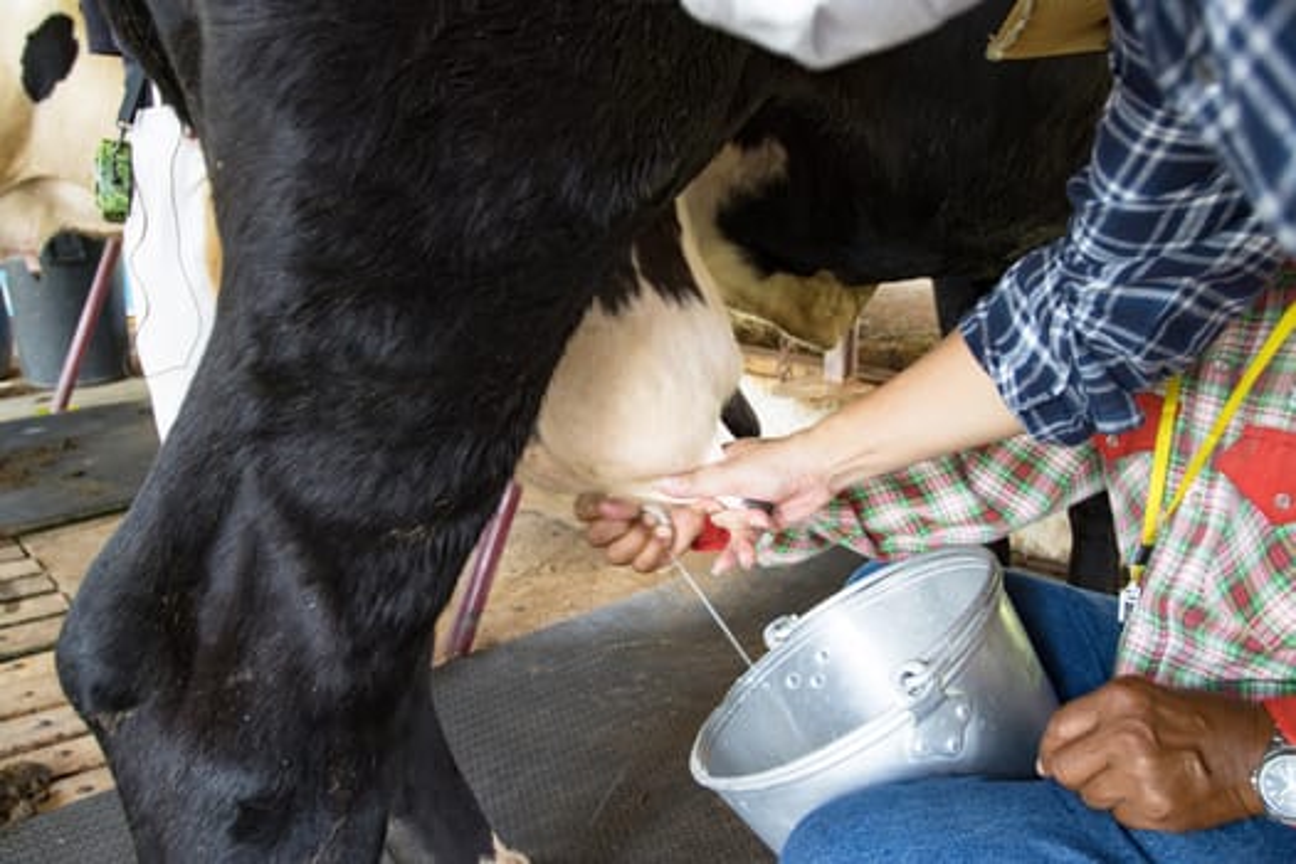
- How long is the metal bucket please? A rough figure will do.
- Roughly 1 foot
